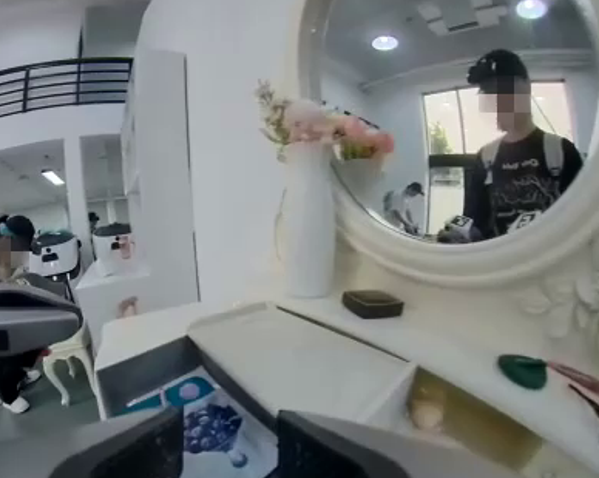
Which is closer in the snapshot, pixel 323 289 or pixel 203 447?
pixel 203 447

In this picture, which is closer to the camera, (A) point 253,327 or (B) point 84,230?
(A) point 253,327

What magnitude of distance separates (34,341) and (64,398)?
1.462 meters

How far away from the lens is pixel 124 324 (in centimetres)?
40.6

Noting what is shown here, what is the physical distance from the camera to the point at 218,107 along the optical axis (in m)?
0.761

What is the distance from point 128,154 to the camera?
1241 millimetres

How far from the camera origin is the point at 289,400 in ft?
0.515

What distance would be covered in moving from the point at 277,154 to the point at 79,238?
3052mm

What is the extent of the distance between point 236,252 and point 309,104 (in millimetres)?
510

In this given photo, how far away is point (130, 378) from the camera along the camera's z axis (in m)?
0.190

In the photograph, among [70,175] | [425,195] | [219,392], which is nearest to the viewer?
[219,392]

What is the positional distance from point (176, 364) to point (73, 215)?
3234mm

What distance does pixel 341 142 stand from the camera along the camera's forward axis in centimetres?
36.2

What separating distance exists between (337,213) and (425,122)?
0.189m

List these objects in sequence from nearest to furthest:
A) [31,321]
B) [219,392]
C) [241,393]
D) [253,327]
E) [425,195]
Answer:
1. [31,321]
2. [241,393]
3. [219,392]
4. [253,327]
5. [425,195]

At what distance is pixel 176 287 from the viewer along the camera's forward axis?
1028 millimetres

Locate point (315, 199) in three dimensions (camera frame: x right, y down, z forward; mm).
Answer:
(24, -58, 357)

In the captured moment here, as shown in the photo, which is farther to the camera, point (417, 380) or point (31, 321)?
point (417, 380)

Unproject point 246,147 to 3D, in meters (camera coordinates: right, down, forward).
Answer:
(-0.136, -0.258, 0.641)

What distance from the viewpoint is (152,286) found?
3.088 feet

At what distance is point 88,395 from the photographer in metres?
0.793

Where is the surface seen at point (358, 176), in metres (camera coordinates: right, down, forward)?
(0.109, -0.114, 0.445)

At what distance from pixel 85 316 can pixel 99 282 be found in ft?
0.579
